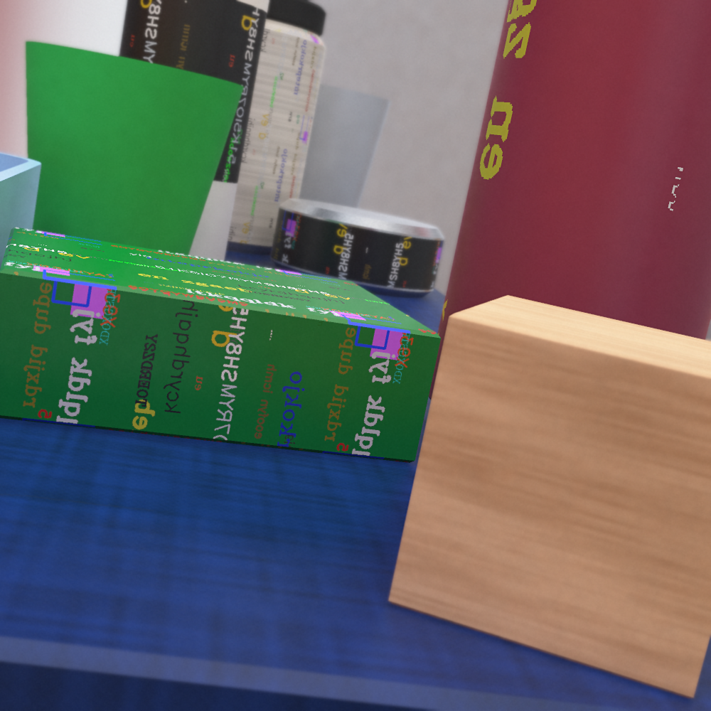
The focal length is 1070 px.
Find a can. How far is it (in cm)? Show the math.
Pixel: (357, 247)
Edges: (274, 232), (438, 266)
Size in pixels = √((438 − 274)² + (266 − 232)²) = 167 px
Physical size ≈ 8.2 cm
Distance from the camera = focal length × physical size / size in pixels = 1070 × 8.2 / 167 = 52.5 cm
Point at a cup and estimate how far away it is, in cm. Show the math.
Pixel: (123, 145)
Edges: (27, 134), (217, 166)
Size in pixels = √((217 − 27)² + (166 − 134)²) = 193 px
Physical size ≈ 6.8 cm
Distance from the camera = focal length × physical size / size in pixels = 1070 × 6.8 / 193 = 37.7 cm
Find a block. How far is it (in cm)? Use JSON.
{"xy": [567, 490], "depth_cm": 14.5}
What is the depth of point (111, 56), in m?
0.35
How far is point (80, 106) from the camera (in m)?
0.36
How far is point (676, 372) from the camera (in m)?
0.14
